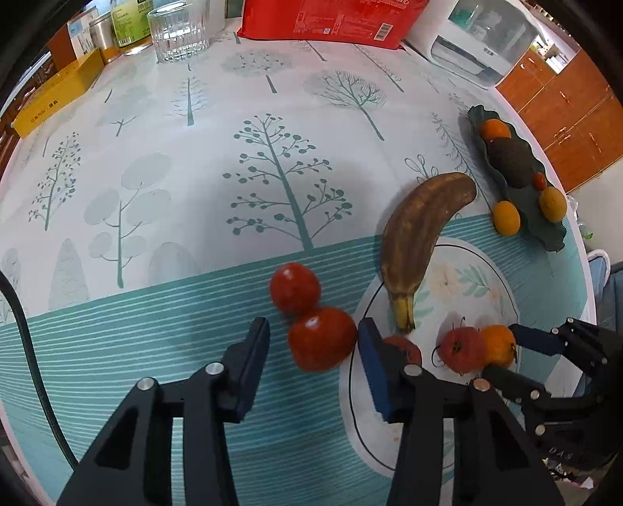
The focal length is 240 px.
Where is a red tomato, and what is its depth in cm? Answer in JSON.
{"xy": [323, 336], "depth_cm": 11.1}
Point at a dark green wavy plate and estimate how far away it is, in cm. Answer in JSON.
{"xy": [479, 116], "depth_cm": 21.9}
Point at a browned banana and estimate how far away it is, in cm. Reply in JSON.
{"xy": [418, 220], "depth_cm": 13.3}
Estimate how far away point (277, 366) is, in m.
0.13
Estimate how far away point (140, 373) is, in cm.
10.7
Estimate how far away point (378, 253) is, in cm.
15.7
